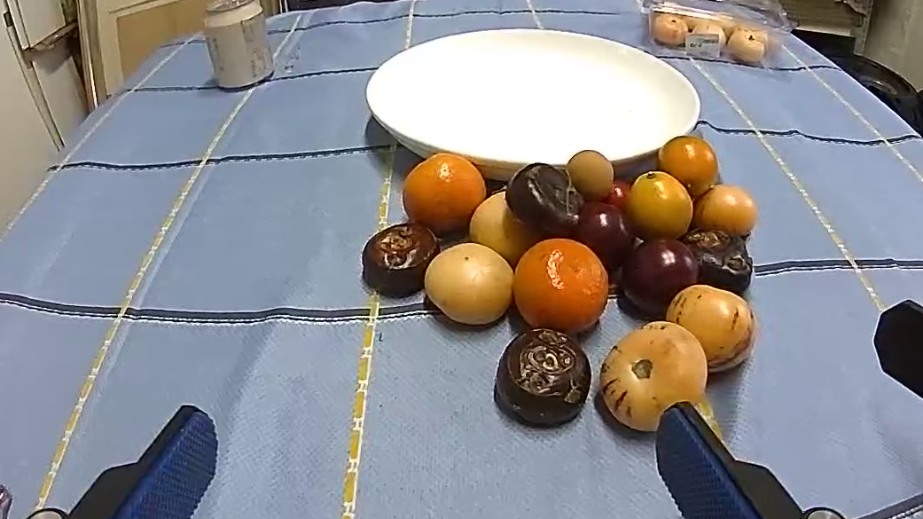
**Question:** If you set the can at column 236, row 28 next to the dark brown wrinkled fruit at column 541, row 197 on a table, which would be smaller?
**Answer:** The dark brown wrinkled fruit

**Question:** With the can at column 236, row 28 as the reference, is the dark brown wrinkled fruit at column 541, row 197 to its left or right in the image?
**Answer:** Right

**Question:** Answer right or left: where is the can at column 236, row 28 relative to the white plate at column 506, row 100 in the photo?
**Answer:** Left

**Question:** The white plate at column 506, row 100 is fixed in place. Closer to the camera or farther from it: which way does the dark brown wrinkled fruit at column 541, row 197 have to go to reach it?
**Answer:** Farther

